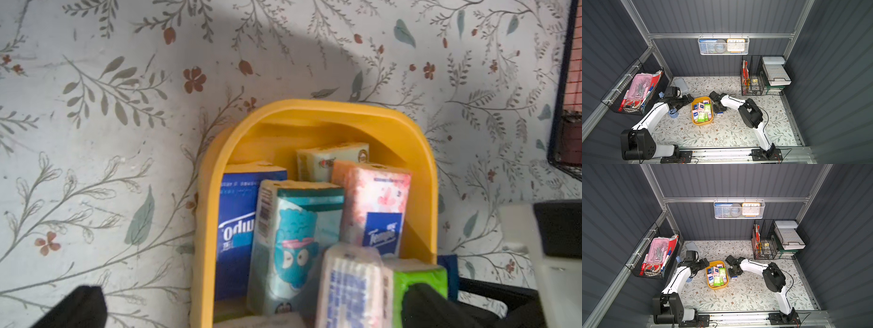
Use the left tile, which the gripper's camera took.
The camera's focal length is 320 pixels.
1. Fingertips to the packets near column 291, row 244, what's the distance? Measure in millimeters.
About 84 mm straight-line.
